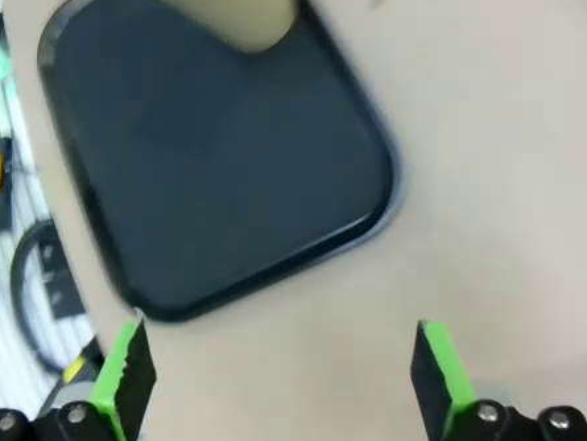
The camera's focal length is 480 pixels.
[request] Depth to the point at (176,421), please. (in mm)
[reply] ~386 mm
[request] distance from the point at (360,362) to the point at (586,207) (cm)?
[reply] ~20.5 cm
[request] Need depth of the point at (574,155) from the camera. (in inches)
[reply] ~12.2 in
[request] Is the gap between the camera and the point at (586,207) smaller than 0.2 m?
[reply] no
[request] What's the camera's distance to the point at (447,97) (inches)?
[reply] ~13.2 in
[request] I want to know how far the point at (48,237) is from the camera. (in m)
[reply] ~0.584 m
